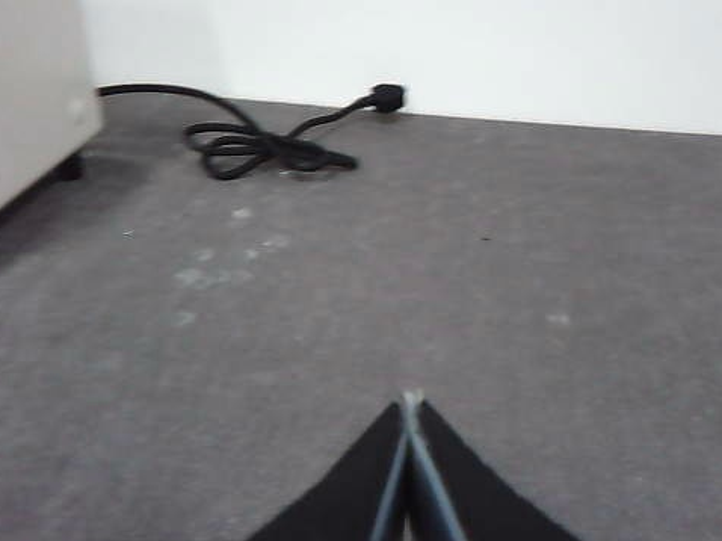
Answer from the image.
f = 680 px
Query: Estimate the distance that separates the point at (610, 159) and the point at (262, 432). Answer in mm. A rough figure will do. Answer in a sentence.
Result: From the point at (610, 159) to the point at (262, 432) it is 481 mm.
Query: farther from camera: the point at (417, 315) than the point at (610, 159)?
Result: No.
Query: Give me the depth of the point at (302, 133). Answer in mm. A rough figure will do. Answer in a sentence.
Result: The distance between the lens and the point at (302, 133) is 680 mm.
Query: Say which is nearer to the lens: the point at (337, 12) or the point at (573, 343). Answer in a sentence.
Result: Comparing the point at (337, 12) and the point at (573, 343), the smaller distance from the camera belongs to the point at (573, 343).
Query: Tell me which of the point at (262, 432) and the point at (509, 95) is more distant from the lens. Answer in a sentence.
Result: Comparing the point at (262, 432) with the point at (509, 95), the object at greater depth is the point at (509, 95).
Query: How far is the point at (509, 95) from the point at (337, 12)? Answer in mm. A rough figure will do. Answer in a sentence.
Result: The direct distance between the point at (509, 95) and the point at (337, 12) works out to 199 mm.
